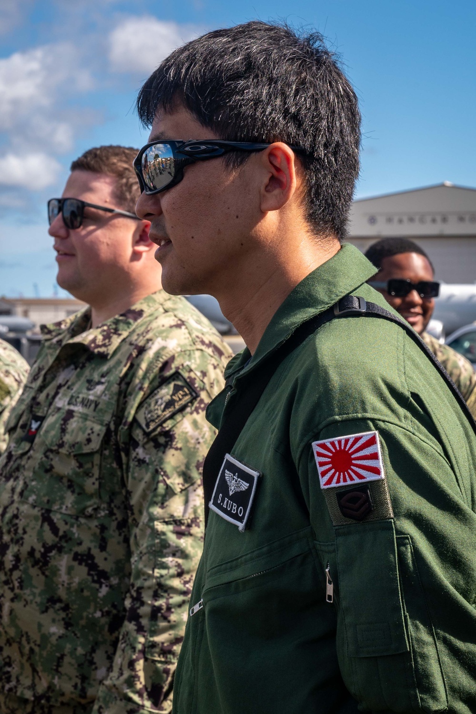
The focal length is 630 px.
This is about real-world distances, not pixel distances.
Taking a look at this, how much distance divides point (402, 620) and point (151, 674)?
52.4 inches

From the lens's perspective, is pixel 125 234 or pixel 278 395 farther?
pixel 125 234

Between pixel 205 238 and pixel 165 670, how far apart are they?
142 cm

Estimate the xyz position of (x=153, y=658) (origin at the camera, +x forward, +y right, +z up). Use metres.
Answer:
(2.04, -0.27, -0.97)

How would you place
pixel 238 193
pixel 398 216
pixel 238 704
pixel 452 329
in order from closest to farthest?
pixel 238 704
pixel 238 193
pixel 452 329
pixel 398 216

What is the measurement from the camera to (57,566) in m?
2.32

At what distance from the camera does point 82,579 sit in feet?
7.51

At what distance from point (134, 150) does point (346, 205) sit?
1817 mm

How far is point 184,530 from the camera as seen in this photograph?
2162mm

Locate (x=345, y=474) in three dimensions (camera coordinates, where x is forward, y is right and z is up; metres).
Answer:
(1.03, 0.18, -0.19)

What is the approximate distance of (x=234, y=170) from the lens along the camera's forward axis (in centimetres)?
146

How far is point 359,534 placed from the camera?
3.31ft

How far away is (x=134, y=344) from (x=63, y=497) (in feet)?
2.09

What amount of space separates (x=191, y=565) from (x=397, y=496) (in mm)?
1305

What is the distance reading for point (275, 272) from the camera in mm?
1476

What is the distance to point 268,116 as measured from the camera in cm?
146

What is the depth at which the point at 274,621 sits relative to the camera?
1.15m

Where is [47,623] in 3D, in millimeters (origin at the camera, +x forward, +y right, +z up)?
(2305, -696, -977)

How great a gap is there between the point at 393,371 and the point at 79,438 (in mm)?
1525

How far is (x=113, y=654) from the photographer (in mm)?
2283

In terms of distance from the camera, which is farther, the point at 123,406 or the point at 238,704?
the point at 123,406

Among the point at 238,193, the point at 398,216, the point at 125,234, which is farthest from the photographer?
the point at 398,216

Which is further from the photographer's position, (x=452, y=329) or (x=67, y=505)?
(x=452, y=329)
